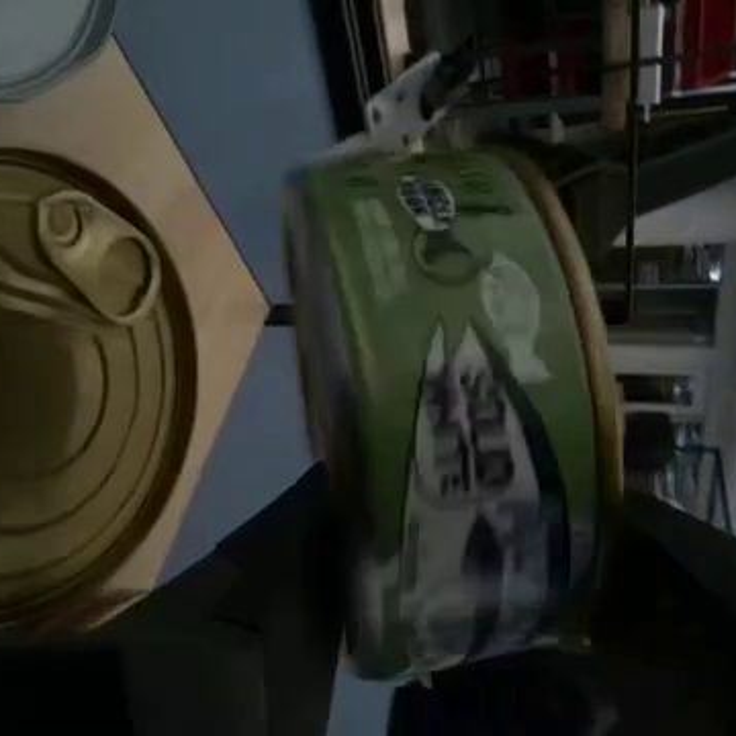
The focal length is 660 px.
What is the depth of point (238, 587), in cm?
6.3
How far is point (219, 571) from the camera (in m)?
0.067
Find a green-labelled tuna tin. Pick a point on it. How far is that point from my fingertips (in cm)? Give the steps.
Where the fingertips would meet: at (460, 489), depth ≈ 11.0 cm
Green-labelled tuna tin: at (456, 379), depth ≈ 7.9 cm
Forward = object depth - fingertip depth = 7.9 - 11.0 = -3.1 cm
Right of the fingertips ≈ -0.3 cm
Down from the fingertips ≈ -1.8 cm
Total distance = √(forward² + right² + down²) = √((-3.1)² + (-0.3)² + (-1.8)²) = 3.6 cm
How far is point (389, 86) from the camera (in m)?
0.460
